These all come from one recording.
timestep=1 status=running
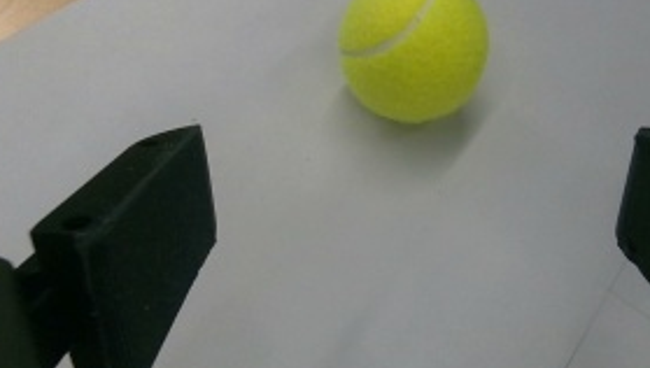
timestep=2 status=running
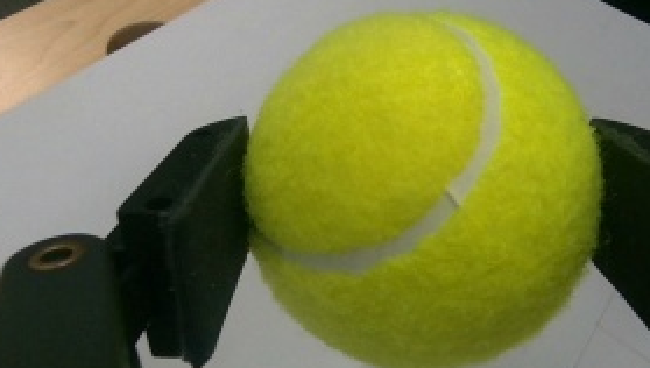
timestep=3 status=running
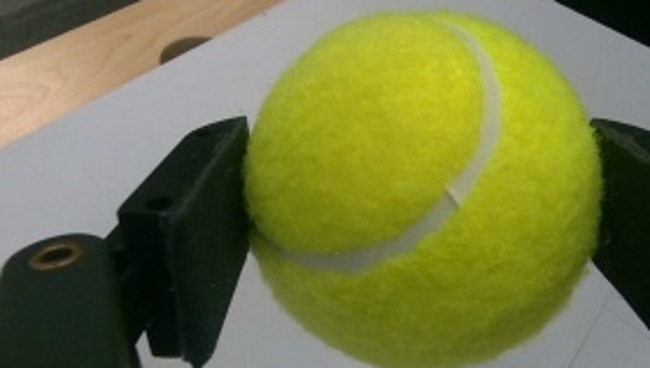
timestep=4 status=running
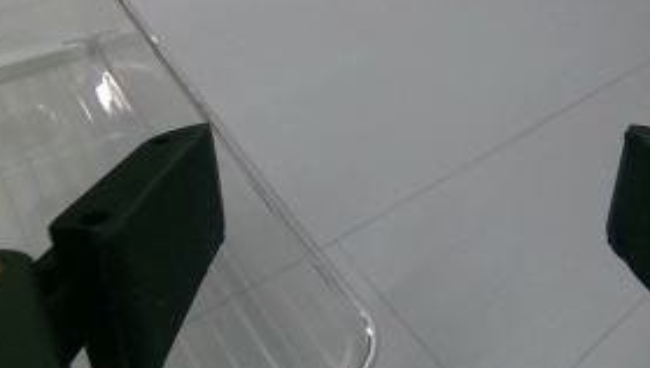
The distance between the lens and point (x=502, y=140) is 24.1 centimeters.
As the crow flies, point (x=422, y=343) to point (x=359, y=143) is 10.1 centimeters.
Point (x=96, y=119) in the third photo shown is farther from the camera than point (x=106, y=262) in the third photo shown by 24.0 centimeters.
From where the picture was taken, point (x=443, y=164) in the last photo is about 23.0 centimeters away.
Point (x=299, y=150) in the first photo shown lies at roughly 23.7 centimeters from the camera.
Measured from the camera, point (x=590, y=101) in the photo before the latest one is 34.1 centimeters away.
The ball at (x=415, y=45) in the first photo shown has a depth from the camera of 19.6 centimeters.
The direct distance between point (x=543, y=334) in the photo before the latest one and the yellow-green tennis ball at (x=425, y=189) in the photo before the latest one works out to 20.7 centimeters.
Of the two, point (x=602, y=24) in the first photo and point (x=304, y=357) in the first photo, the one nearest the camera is point (x=304, y=357) in the first photo.
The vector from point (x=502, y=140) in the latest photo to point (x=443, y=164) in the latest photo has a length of 3.6 centimeters.
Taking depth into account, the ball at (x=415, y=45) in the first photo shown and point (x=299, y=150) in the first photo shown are 7.3 centimeters apart.
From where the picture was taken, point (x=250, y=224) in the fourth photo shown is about 20.6 centimeters away.
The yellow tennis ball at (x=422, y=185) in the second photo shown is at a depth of 6.1 centimeters.
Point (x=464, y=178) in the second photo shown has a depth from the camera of 6.1 centimeters.
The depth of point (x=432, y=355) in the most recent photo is 16.9 centimeters.
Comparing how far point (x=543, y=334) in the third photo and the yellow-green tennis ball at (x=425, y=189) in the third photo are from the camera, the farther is point (x=543, y=334) in the third photo.
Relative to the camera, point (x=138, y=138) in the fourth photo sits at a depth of 23.7 centimeters.
